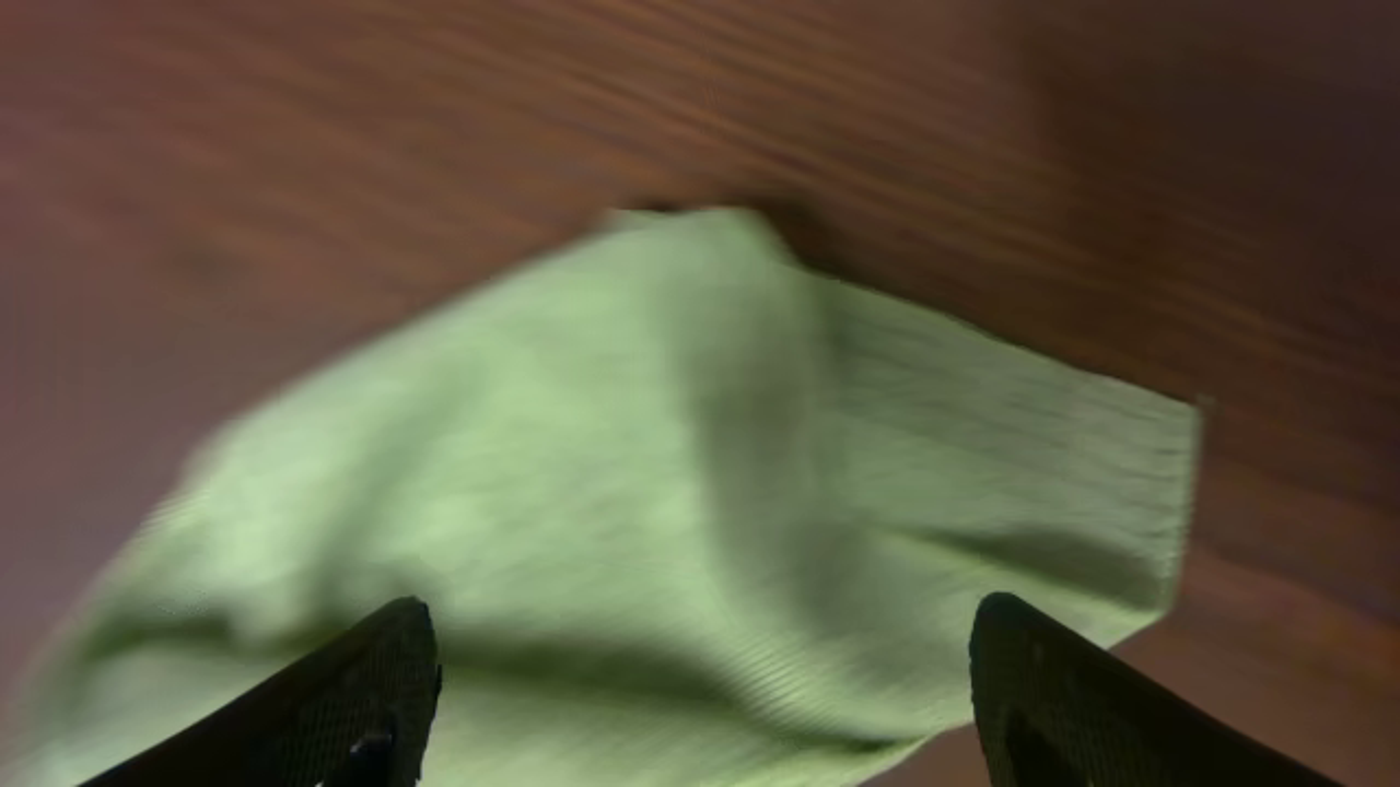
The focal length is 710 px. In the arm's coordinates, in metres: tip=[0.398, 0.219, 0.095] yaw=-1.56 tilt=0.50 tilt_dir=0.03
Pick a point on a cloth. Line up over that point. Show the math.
Cloth: at (703, 471)
Where the gripper would land: (698, 542)
Gap right in the picture ≈ 0.001 m
Gap up in the picture ≈ 0.020 m
Picture right, in the arm's axes = (cos(yaw), sin(yaw)) = (cos(-1.56), sin(-1.56)) = (0.011, -1.000)
Picture up, in the arm's axes = (-sin(yaw), cos(yaw)) = (1.000, 0.011)
Move = gap right · picture right + gap up · picture up = 0.001 · (0.011, -1.000) + 0.020 · (1.000, 0.011) = (0.020, -0.001) m
Goal = tip + move = (0.398, 0.219) + (0.020, -0.001) = (0.418, 0.218) m
Distance to move = √(0.020² + (-0.001)²) = 0.02002 m
Already lined up (within 0.02 m)? 0.02002 ≥ 0.02, so no
